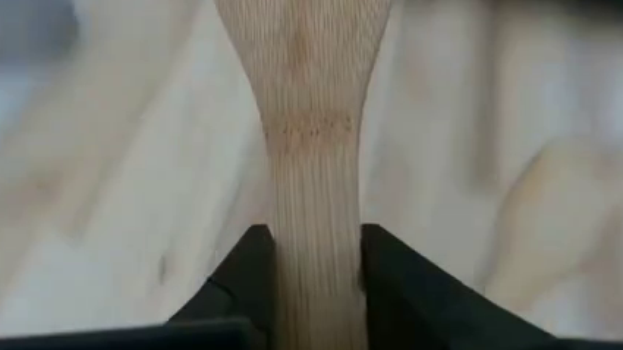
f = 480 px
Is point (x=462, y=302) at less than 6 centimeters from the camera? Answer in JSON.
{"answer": false}
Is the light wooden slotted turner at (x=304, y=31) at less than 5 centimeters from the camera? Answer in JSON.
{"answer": false}
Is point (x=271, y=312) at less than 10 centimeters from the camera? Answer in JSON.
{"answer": true}
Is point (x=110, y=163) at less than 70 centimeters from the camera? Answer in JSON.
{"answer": true}
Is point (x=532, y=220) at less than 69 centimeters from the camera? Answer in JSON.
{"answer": true}
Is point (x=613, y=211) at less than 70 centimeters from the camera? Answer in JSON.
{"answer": true}
